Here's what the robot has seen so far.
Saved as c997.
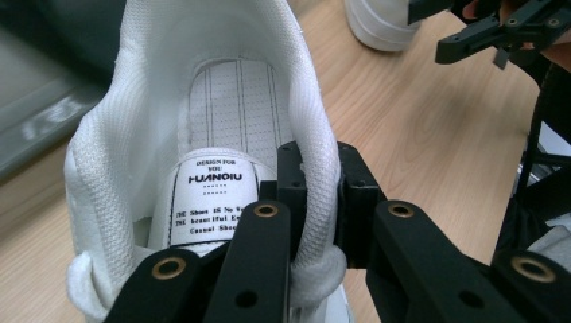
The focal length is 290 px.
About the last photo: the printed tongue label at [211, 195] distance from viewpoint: 114 millimetres
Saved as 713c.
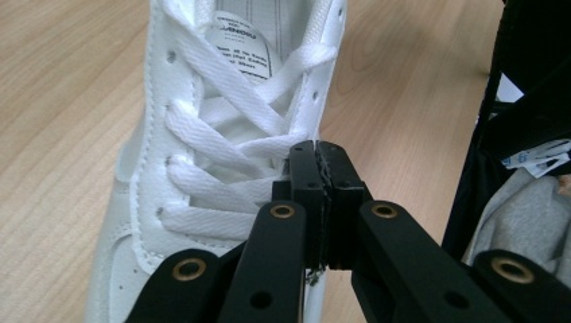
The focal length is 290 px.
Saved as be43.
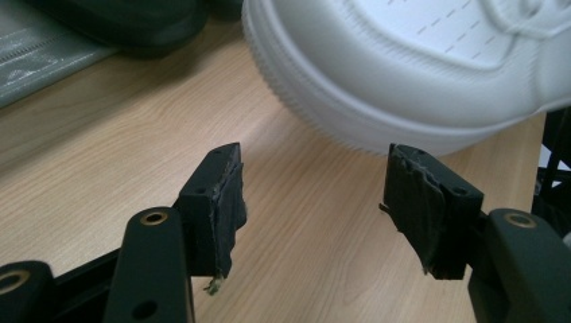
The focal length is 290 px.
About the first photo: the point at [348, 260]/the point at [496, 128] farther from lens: the point at [496, 128]
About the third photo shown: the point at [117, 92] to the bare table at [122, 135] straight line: 35 millimetres
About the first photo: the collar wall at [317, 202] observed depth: 82 millimetres
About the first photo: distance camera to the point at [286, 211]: 75 millimetres
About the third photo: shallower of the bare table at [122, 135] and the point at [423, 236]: the point at [423, 236]
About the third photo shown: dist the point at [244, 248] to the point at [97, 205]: 89 millimetres
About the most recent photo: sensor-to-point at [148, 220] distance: 69 millimetres
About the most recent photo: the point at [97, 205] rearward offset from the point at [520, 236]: 105 millimetres
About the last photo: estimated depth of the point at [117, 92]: 201 millimetres
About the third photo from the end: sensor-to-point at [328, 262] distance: 81 millimetres
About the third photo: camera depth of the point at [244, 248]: 183 millimetres
